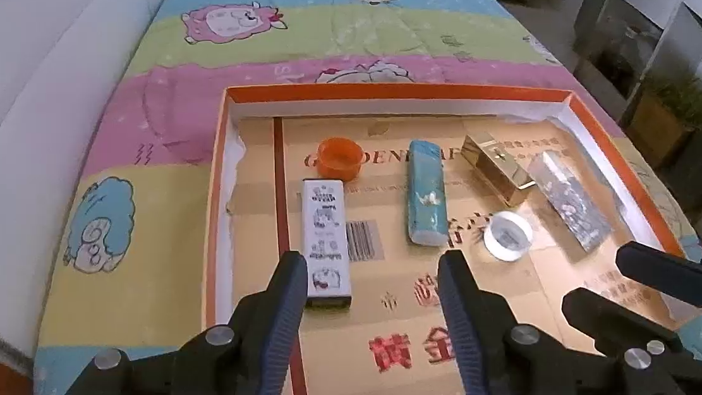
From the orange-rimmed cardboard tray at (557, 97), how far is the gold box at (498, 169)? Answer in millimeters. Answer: The distance is about 123 mm.
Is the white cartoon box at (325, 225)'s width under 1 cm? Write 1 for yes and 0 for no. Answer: 0
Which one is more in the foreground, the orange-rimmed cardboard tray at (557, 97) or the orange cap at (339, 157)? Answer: The orange cap is in front.
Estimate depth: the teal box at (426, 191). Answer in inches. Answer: The teal box at (426, 191) sits about 9.3 in away.
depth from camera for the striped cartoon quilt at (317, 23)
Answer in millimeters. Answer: 410 mm from the camera.
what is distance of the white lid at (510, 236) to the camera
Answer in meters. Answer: The white lid at (510, 236) sits about 0.222 m away.
